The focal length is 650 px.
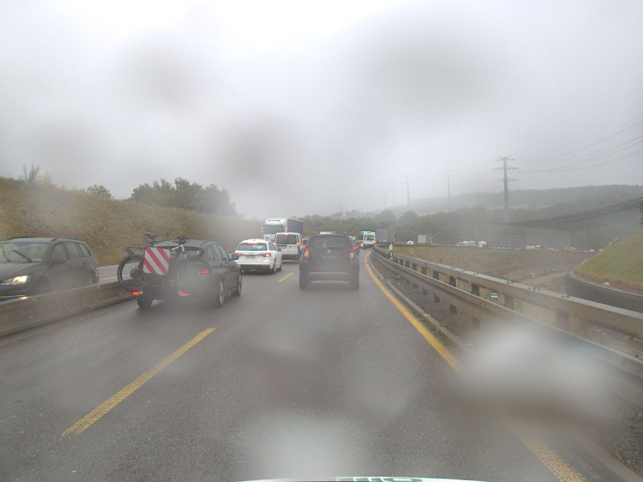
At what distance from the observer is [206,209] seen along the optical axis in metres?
12.8

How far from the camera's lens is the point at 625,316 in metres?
5.11

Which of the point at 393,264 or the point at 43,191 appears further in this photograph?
the point at 43,191

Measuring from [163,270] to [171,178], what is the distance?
1696mm

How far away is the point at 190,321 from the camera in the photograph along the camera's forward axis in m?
12.8

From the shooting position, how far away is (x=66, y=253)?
1211 centimetres

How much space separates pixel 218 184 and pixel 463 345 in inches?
242

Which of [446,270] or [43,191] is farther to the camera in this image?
[43,191]

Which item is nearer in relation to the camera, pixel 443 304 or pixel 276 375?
pixel 276 375

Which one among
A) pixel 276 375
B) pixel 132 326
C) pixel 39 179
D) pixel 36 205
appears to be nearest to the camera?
pixel 276 375

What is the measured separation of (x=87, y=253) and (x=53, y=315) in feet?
3.99

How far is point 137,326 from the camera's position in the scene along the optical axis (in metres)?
12.4

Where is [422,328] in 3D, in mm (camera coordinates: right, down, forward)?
(1699, 1410, 10929)

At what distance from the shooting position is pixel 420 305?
45.6 feet

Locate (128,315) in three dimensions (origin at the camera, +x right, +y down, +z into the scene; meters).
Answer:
(-3.67, 1.36, 12.46)

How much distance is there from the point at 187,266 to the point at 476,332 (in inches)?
231

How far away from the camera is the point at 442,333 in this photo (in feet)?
33.8

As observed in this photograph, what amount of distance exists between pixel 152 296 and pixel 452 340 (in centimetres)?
604

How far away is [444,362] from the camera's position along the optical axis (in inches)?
310

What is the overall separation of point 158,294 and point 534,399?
8.49 metres

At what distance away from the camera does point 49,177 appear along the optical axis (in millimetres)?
60555

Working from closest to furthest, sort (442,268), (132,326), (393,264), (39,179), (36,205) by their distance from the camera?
(132,326), (442,268), (393,264), (36,205), (39,179)

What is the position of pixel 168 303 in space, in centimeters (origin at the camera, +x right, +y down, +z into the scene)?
(-295, 115, 1257)
